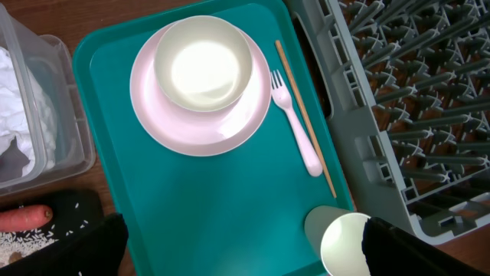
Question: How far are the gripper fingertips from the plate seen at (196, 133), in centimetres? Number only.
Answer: 25.6

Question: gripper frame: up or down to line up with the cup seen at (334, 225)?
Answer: down

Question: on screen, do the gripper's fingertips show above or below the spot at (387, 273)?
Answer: Above

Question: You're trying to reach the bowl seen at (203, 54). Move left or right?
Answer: left

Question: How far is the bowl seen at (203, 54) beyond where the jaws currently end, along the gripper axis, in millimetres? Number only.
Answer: 285

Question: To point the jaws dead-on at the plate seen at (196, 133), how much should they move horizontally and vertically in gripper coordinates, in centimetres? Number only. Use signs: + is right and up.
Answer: (-6.7, -7.1)

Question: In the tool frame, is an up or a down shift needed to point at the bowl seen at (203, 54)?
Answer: up

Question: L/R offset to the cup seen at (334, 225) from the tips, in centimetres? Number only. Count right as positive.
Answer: 9.8

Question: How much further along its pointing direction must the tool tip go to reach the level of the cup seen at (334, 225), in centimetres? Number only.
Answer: 13.2

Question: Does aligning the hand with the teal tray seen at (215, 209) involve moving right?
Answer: No

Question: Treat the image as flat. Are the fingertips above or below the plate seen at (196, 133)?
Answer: Below

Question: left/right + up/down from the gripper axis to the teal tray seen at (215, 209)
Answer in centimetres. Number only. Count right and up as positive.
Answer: (-4.1, -16.7)

